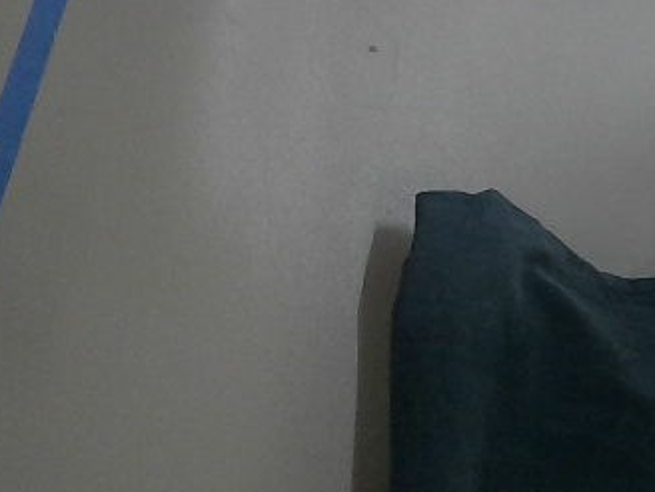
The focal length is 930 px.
[request] If you measured straight from the spot at (460, 195) to the spot at (532, 425) with a ruler, what would you get?
A) 55 mm
B) 86 mm
C) 36 mm
D) 23 mm
[reply] B
[request] Estimate how far the spot at (80, 439) lies from the spot at (352, 115) in the physical scene.
A) 85 mm
B) 158 mm
[reply] B
[request] The spot at (460, 195) — depth?
A) 196 mm
B) 339 mm
[reply] B
[request] Taking depth into account, what's the distance between the spot at (328, 59) and the spot at (398, 191)?
A) 58 mm
B) 267 mm
C) 573 mm
D) 125 mm
[reply] A
[request] camera to the spot at (80, 439) distance pls
A) 271 mm
B) 145 mm
C) 42 mm
D) 78 mm
[reply] A
[request] Pick the nearer of the spot at (48, 371) and the spot at (398, 191).
A) the spot at (48, 371)
B) the spot at (398, 191)
[reply] A
